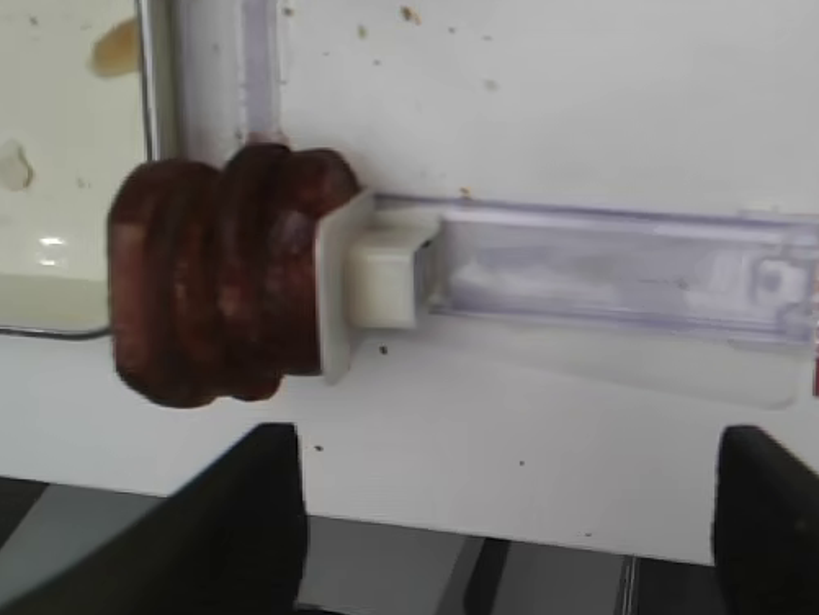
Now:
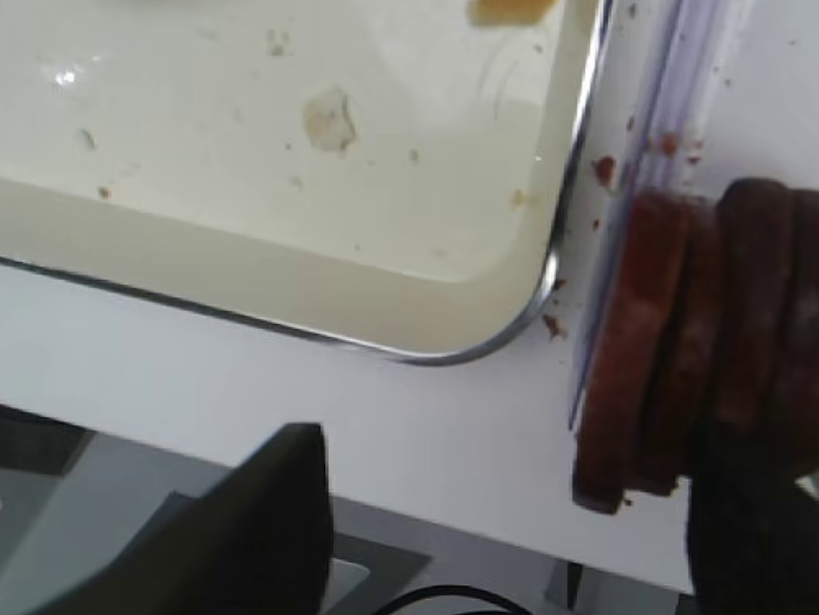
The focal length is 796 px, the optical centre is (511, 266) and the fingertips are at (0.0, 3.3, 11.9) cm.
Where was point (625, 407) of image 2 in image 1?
[130, 305]
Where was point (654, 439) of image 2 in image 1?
[183, 335]
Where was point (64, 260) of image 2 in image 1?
out of view
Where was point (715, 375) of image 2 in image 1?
[212, 278]
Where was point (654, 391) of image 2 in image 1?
[164, 295]
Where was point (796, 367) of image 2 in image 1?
[277, 265]
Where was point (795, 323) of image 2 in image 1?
[269, 234]
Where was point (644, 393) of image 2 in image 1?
[154, 296]
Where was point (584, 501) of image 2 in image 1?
[144, 393]
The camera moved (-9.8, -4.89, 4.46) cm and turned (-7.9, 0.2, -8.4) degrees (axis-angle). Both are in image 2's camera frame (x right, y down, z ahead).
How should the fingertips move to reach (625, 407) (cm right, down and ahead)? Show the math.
Same point in image 1: (130, 305)
Lens distortion: small
Corrected for the turn = (130, 305) rotated by (7.9, -0.2, 8.4) degrees = (130, 138)
Shift in x = 130 - 625 = -495 px
Pixels from centre = 130 - 511 = -381 px
Depth = (focal length * move right - pixels from centre * move ahead) / shift = (796 * (-9.8) - (-381) * 4.46) / (-495) = (-7800.8 - (-1699.26)) / (-495) = -6101.54 / (-495) = 12.3 cm
Right of the camera = (x - centre x) * depth / focal length = (625 - 511) * 12.3 / 796 = 1.8 cm
Down from the camera = (y - centre y) * depth / focal length = (407 - 266) * 12.3 / 796 = 2.2 cm
Offset = (right, down, depth) - fingertips = (1.8, 2.2, 12.3) - (0.0, 3.3, 11.9) = (1.8, -1.1, 0.4) cm
Between the fingers? maybe
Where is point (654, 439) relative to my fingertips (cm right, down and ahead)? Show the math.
Same point in image 1: (183, 335)
Lens distortion: small
Corrected for the turn = (183, 335) rotated by (7.9, -0.2, 8.4) degrees = (181, 176)
Shift in x = 181 - 654 = -473 px
Pixels from centre = 181 - 511 = -330 px
Depth = (focal length * move right - pixels from centre * move ahead) / shift = (796 * (-9.8) - (-330) * 4.46) / (-473) = (-7800.8 - (-1471.8)) / (-473) = -6329 / (-473) = 13.4 cm
Right of the camera = (x - centre x) * depth / focal length = (654 - 511) * 13.4 / 796 = 2.4 cm
Down from the camera = (y - centre y) * depth / focal length = (439 - 266) * 13.4 / 796 = 2.9 cm
Offset = (right, down, depth) - fingertips = (2.4, 2.9, 13.4) - (0.0, 3.3, 11.9) = (2.4, -0.4, 1.5) cm
Between the fingers? no
